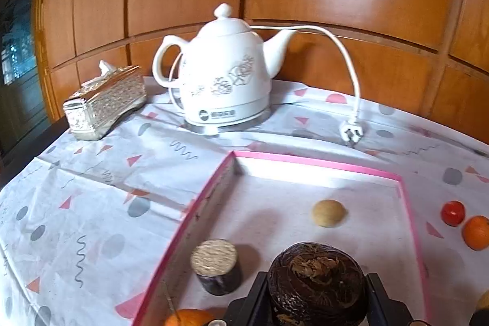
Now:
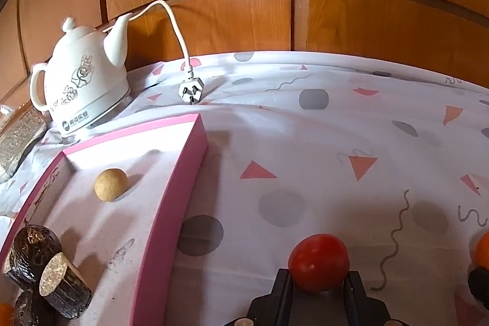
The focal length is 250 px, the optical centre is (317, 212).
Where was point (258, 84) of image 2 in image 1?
[400, 142]
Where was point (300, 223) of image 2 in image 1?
[463, 272]
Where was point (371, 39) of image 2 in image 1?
[479, 122]
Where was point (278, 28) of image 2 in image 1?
[413, 92]
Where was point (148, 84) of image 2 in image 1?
[285, 101]
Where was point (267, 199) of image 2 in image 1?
[444, 253]
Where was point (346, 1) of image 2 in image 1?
[470, 86]
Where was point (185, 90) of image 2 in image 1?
[348, 131]
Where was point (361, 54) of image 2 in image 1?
[469, 131]
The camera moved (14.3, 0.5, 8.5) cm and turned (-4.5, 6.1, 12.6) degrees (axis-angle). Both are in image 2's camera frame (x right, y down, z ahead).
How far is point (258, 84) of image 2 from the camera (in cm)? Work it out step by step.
In image 1: (400, 142)
Lens distortion: too large to triangulate
Estimated depth: about 29.8 cm
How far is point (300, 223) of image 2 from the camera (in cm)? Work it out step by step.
In image 1: (463, 272)
Lens distortion: too large to triangulate
Estimated depth: about 15.1 cm
